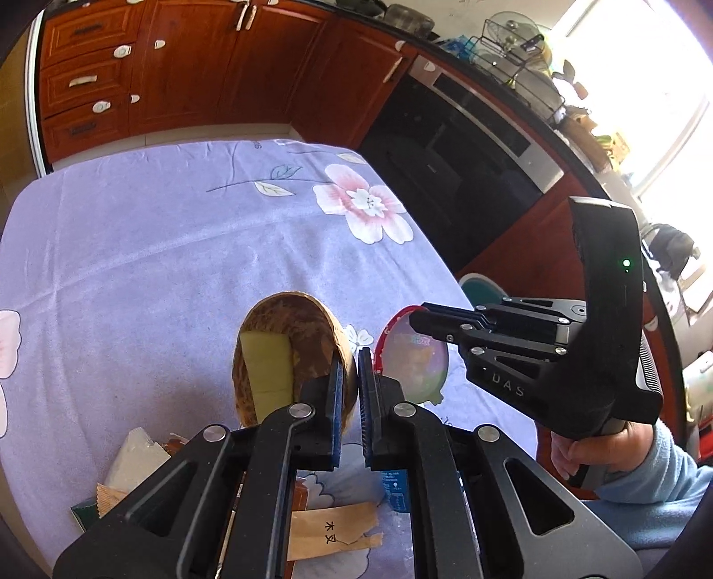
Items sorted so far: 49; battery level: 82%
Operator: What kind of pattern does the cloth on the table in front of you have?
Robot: Floral
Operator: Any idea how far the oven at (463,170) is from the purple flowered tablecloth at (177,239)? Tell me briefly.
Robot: I'd say 757 millimeters.
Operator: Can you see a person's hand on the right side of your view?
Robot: Yes, a hand is visible.
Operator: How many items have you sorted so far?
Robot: 49 items
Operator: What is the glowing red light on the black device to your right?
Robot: The small light on the black device is green, not red.
